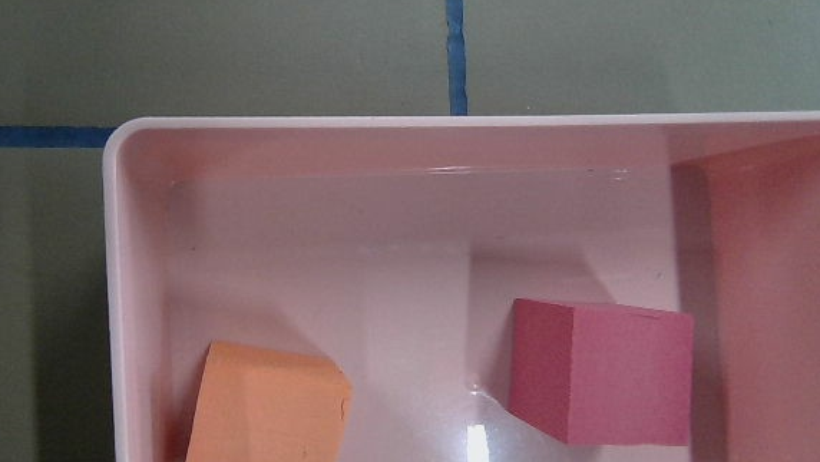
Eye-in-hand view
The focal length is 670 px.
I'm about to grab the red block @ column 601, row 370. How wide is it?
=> 0.084 m
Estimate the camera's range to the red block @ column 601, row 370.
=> 0.301 m
